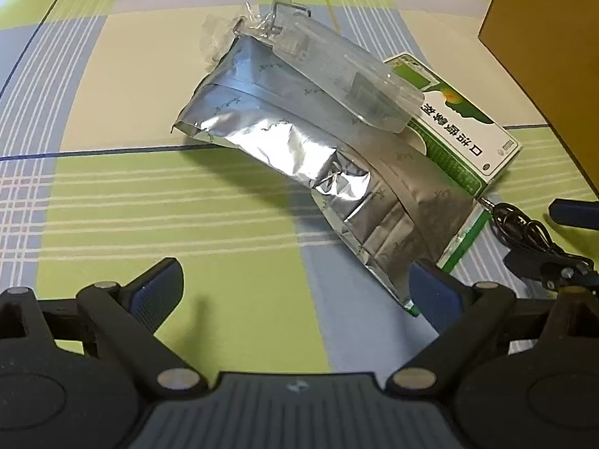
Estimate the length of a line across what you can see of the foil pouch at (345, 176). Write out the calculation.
Physical span ~ 16.7 cm
Edges: (211, 72), (442, 252)
Span in the image = sqrt((442 - 211)**2 + (252 - 72)**2) = 293 px
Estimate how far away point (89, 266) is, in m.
0.187
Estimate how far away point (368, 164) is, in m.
0.194
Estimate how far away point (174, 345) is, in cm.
16.9
